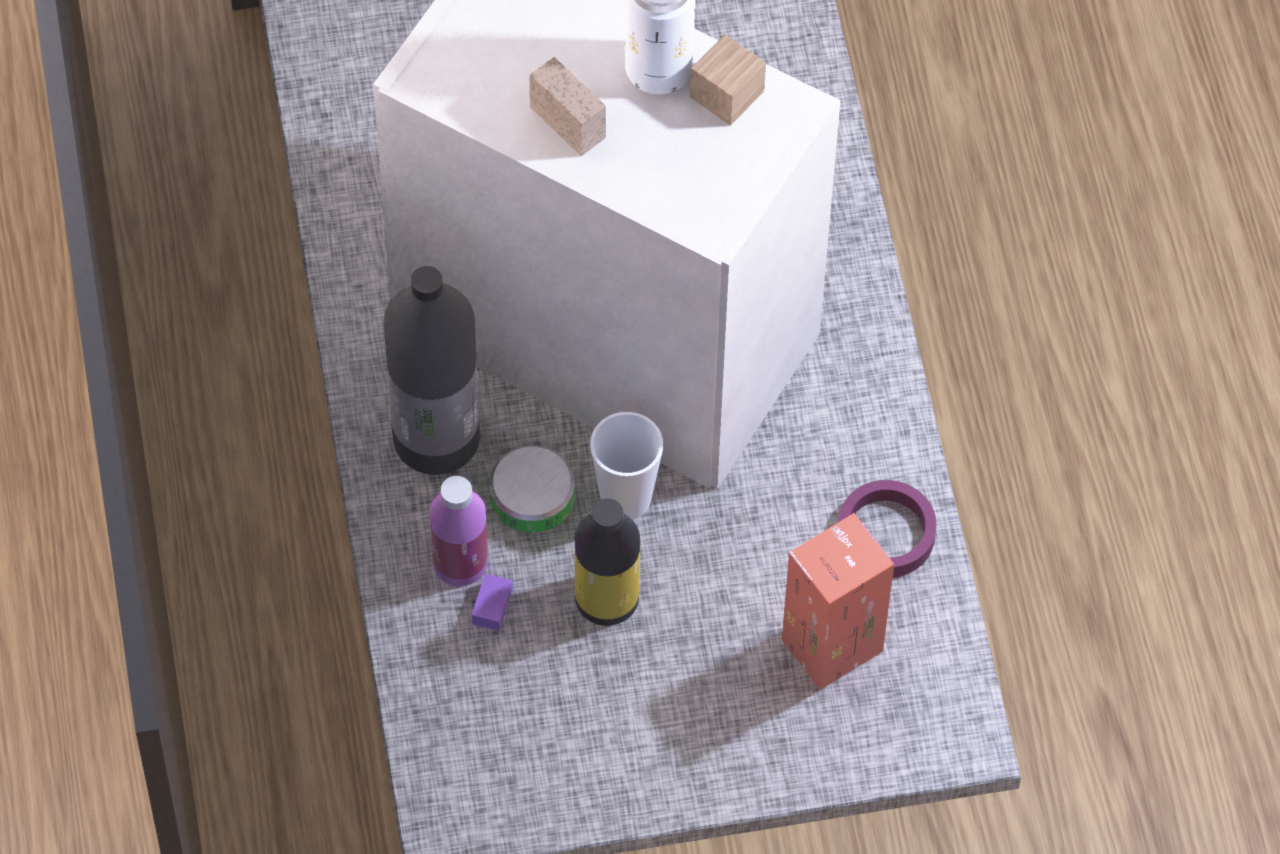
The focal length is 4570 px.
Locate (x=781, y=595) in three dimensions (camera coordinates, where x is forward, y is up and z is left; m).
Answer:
(4.525, -0.167, -0.140)

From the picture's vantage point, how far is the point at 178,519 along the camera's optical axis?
18.295 feet

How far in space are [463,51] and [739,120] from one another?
27.0 centimetres

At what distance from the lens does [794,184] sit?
4.277 metres

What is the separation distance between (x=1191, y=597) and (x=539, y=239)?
1465 millimetres

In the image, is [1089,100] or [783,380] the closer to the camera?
[783,380]

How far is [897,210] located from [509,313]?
137.7 centimetres

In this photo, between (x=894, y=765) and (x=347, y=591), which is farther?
(x=347, y=591)

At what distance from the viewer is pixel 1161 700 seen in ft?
17.952

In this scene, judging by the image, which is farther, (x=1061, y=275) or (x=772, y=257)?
(x=1061, y=275)

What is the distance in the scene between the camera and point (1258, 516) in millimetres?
5593

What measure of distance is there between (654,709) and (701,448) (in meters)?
0.265

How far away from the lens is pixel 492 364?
15.165 feet

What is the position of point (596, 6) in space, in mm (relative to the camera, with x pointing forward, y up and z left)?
(4332, 399, 41)

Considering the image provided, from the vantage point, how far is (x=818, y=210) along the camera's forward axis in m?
4.412

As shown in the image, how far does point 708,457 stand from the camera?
452.7 cm

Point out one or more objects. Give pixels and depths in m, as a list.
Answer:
- bottle (458,533): 4.431 m

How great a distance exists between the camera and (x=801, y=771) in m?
4.433
